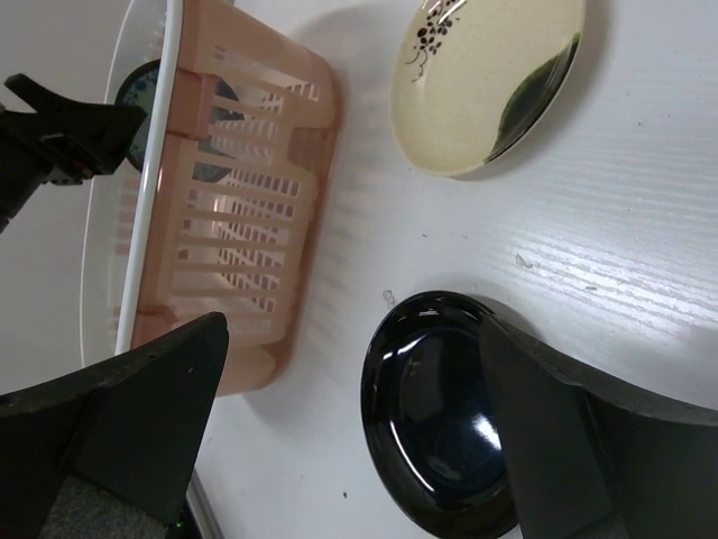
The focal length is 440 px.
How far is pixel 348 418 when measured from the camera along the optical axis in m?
0.373

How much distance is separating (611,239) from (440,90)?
17.0 cm

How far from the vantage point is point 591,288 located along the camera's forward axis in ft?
0.737

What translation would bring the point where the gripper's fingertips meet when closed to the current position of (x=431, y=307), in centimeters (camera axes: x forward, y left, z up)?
(13.7, -4.6, -0.7)

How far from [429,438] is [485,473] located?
1.80 inches

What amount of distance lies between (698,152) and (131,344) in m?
0.367

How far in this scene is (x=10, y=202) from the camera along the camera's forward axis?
14.64 inches

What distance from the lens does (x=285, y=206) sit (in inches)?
15.71

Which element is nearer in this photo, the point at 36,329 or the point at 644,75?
the point at 644,75

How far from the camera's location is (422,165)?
1.012 ft

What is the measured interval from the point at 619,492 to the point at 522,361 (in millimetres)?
42

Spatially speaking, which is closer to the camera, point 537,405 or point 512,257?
point 537,405

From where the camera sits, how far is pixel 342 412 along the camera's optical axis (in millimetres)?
380

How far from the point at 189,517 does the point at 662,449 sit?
72.1cm

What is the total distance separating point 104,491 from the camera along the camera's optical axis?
3.20 inches

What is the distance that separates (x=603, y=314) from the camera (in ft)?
0.720

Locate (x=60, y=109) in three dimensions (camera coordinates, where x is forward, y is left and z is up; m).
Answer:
(0.373, 0.265, 0.134)

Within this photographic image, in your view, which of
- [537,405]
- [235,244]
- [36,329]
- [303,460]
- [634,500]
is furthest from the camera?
[36,329]

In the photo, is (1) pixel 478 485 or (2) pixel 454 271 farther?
(2) pixel 454 271

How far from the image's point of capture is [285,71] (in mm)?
370

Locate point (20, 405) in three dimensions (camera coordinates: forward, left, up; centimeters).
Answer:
(7.1, 5.7, -2.3)

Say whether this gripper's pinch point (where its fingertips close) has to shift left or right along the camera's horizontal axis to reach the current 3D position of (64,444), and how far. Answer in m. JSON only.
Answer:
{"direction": "left", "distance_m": 0.043}

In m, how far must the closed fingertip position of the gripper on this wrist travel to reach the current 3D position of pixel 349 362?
0.238

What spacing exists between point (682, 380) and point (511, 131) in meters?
0.157

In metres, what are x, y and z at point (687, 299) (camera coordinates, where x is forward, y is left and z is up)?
(0.192, -0.140, -0.015)

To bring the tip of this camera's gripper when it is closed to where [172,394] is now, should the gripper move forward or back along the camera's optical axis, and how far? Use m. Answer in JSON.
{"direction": "back", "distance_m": 0.041}

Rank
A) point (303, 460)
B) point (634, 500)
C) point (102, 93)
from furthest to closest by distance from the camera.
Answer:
point (102, 93) → point (303, 460) → point (634, 500)
